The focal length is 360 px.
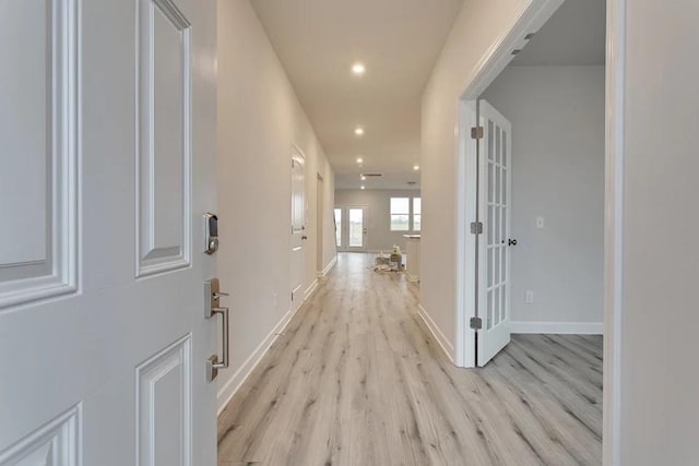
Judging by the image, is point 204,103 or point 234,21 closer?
point 204,103

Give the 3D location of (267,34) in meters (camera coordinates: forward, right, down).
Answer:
(3.03, -0.69, -1.65)

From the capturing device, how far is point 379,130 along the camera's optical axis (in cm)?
590

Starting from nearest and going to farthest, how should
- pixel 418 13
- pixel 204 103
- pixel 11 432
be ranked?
pixel 11 432, pixel 204 103, pixel 418 13

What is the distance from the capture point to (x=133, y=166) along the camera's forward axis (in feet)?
2.01

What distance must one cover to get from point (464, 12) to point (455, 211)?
4.60 feet

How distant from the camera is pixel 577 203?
3.52 m

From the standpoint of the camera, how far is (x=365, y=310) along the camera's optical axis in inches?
177

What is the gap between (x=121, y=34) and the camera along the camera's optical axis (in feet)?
1.89

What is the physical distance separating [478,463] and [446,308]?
4.97ft

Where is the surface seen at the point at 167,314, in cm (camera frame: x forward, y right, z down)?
(72, -36, 16)

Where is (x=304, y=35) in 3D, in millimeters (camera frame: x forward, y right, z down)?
(3047, -379, -1655)

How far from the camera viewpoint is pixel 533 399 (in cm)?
219

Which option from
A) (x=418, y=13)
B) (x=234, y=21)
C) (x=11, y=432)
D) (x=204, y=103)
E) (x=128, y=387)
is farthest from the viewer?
(x=418, y=13)

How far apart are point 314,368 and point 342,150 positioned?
5.53 metres

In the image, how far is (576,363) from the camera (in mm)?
2777

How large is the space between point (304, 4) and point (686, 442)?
2.99m

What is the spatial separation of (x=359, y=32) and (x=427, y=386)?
108 inches

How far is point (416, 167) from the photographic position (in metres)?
9.59

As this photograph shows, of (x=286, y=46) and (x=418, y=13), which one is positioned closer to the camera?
(x=418, y=13)

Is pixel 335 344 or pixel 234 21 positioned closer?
pixel 234 21

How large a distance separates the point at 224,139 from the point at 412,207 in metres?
12.8

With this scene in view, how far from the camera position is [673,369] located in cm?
86
